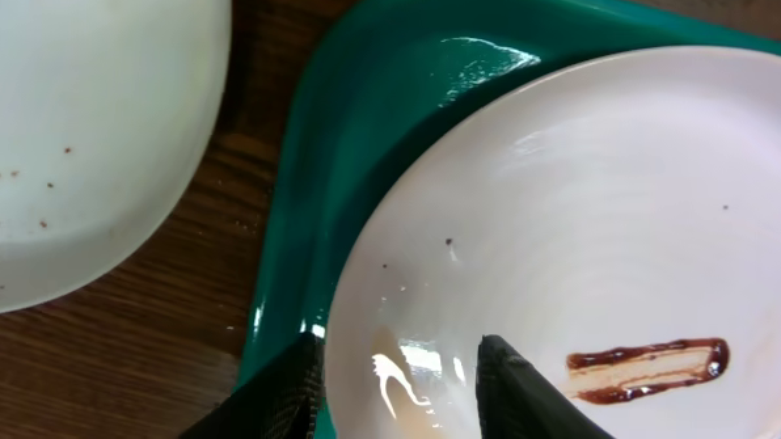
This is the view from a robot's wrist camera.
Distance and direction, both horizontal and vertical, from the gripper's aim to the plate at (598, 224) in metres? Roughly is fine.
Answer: Right: 0.06 m / up: 0.01 m.
